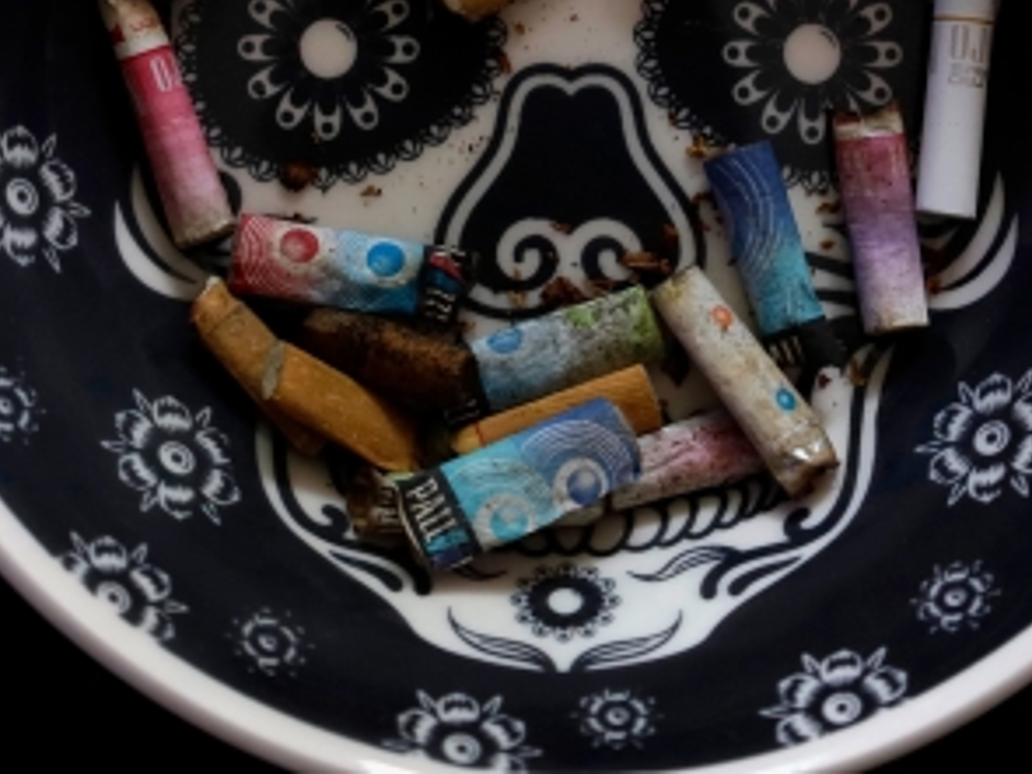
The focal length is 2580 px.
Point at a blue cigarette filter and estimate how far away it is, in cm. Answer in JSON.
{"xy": [516, 485], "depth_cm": 26.5}
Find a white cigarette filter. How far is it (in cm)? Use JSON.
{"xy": [956, 89], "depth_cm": 27.8}
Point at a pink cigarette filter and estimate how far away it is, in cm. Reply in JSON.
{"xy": [166, 120], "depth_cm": 27.4}
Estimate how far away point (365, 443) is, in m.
0.27
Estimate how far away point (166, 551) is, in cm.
26.2
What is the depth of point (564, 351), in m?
0.28
